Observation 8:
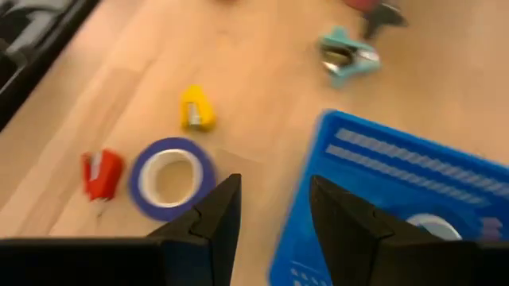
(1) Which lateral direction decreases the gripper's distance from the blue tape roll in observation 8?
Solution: left
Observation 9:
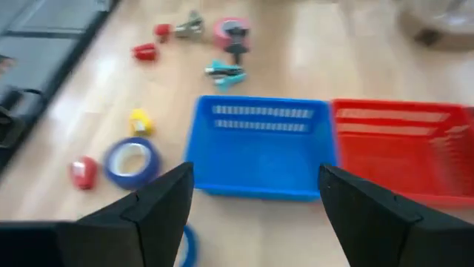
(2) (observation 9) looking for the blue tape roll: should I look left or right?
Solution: left
